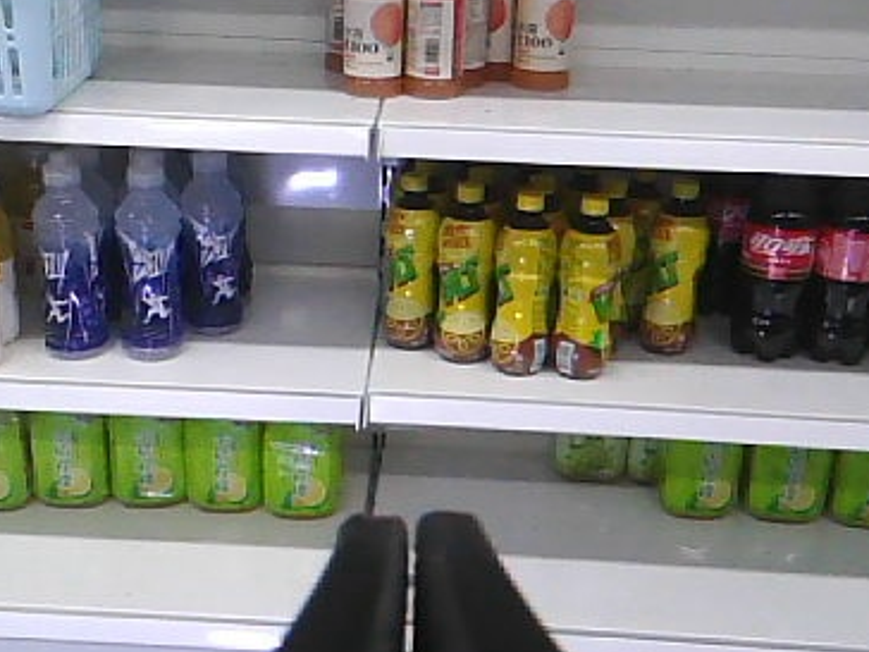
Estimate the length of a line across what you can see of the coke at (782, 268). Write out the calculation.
Physical span ≈ 7.5 cm
Opposite edges: (741, 263), (810, 272)
Span in pixels = √((810 − 741)² + (272 − 263)²) = 70 px
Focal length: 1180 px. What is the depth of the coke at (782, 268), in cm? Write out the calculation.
Depth = focal length × physical span ÷ span in pixels = 1180 × 7.5 ÷ 70 = 126.4 cm
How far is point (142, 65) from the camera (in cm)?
137.3
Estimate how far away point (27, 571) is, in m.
1.39
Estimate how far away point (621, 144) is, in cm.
115.1
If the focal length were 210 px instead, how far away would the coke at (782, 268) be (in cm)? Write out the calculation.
Depth = focal length × physical span ÷ span in pixels = 210 × 7.5 ÷ 70 = 22.5 cm
